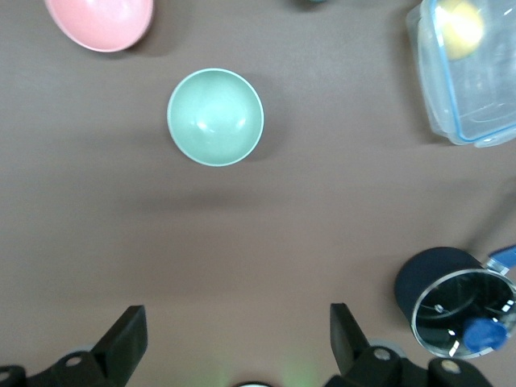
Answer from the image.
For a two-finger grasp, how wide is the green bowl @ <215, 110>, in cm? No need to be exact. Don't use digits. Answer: Fourteen centimetres
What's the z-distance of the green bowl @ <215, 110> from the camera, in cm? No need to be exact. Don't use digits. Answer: Forty-eight centimetres
